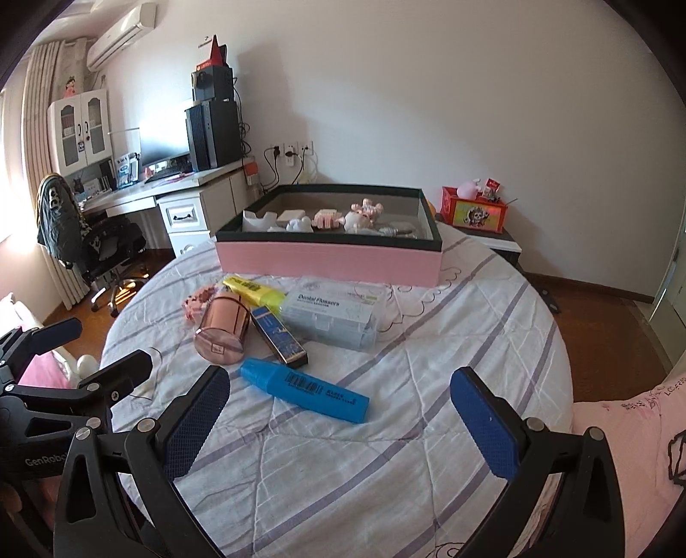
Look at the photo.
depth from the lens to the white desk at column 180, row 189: 101.9 cm
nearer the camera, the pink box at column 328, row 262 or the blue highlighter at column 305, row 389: the blue highlighter
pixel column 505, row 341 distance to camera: 21.8 cm
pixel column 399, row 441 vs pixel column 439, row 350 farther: pixel column 439, row 350
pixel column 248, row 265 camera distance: 33.0 cm
